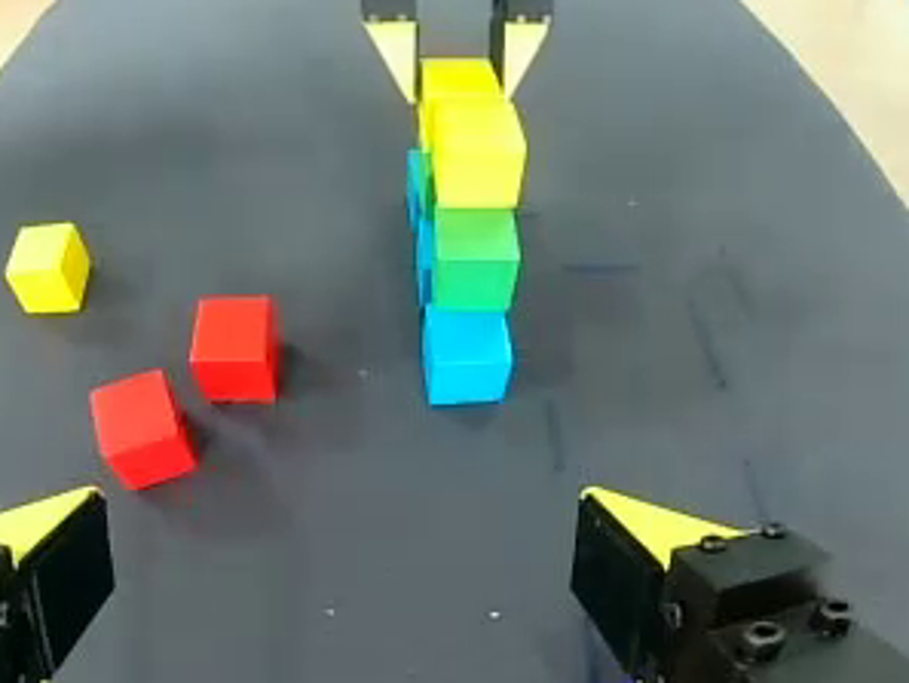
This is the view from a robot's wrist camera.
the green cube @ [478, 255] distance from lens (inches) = 9
